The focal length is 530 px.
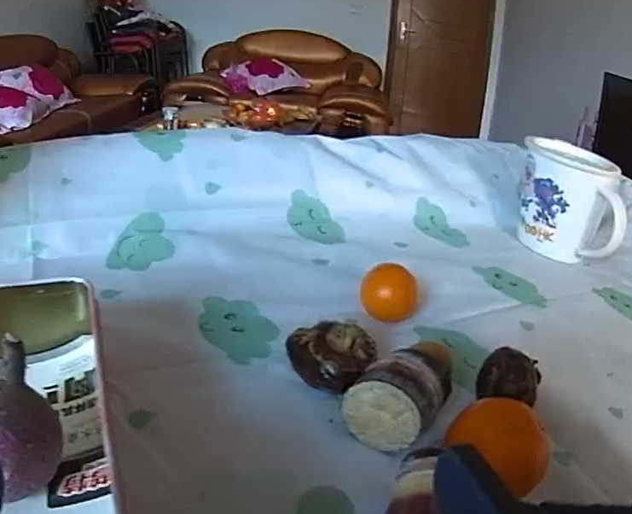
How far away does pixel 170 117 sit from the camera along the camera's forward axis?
6.249ft

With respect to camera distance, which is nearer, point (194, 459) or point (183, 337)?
point (194, 459)

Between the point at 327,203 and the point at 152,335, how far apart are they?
0.23 meters

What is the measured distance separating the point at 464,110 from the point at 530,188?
4157 millimetres

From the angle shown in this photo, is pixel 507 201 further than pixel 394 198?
Yes

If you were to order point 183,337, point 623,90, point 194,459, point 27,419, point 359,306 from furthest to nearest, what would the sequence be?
1. point 623,90
2. point 359,306
3. point 183,337
4. point 194,459
5. point 27,419

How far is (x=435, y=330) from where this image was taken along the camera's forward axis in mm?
317

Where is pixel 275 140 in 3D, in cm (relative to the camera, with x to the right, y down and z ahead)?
(-3.5, -10.5, 46.2)

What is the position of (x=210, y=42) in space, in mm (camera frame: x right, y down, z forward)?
(-839, -1857, 4154)

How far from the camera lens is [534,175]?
0.45 m

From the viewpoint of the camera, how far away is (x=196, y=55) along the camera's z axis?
421.4cm

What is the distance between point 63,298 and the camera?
0.747ft

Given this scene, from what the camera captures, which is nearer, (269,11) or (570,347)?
(570,347)

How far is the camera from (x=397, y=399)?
8.22 inches

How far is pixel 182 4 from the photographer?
4033mm

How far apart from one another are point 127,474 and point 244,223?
257mm

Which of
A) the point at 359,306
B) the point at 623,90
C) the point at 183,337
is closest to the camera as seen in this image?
the point at 183,337

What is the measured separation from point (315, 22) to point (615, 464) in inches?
171.21

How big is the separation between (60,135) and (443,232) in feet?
7.93

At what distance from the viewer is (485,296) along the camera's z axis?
0.36 metres

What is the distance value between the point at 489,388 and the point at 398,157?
309mm

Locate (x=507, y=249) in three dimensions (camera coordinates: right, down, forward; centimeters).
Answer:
(17.7, -0.9, 45.8)

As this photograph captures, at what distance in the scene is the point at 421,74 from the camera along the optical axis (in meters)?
4.19
